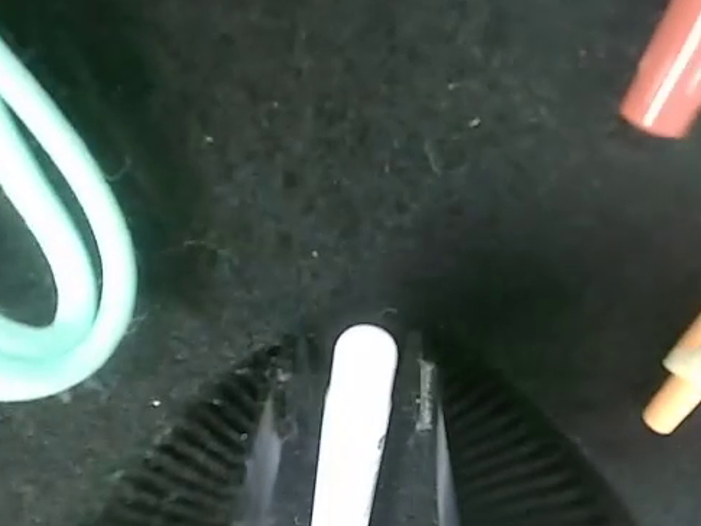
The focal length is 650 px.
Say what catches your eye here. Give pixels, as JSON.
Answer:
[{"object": "thin white pen", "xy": [346, 464]}]

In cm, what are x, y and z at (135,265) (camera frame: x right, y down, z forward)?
(-3.6, 0.0, 11.1)

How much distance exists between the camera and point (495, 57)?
0.302ft

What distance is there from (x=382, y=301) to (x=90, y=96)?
0.190 ft

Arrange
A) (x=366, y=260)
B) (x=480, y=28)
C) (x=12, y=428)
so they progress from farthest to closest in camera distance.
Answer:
1. (x=12, y=428)
2. (x=366, y=260)
3. (x=480, y=28)

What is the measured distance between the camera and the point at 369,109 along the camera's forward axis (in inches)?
3.87

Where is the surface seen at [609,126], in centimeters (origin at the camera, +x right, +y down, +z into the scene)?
(3.8, -2.0, 9.6)

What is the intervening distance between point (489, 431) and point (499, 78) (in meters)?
0.052

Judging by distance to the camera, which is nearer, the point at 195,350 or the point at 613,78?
the point at 613,78

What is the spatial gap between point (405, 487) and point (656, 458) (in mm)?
51

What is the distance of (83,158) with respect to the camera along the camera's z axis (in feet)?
0.338

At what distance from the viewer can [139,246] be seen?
116 millimetres

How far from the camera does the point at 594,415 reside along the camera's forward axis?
0.126 meters

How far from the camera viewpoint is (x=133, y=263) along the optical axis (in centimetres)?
11.0

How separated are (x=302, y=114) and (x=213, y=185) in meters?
0.020

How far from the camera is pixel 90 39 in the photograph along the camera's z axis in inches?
3.84

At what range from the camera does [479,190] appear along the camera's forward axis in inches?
4.07

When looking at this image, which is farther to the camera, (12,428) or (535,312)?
(12,428)
